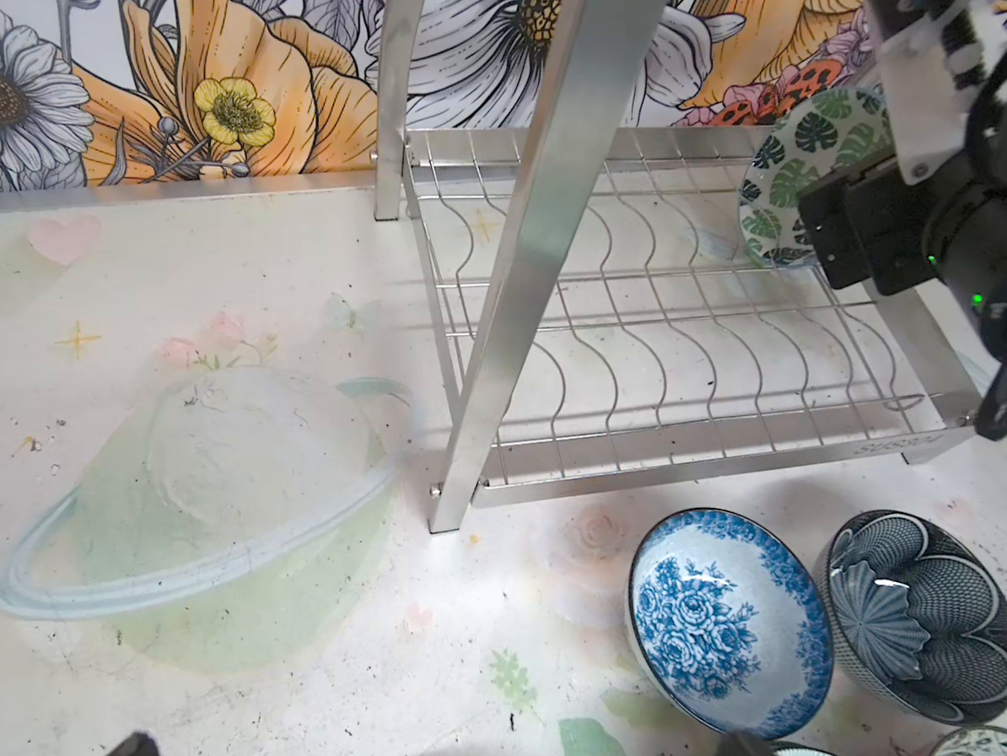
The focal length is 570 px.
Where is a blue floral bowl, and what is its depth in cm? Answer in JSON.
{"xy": [729, 621], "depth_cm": 36.3}
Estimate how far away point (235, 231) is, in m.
0.464
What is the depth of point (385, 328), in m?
0.440
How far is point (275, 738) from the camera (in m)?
0.315
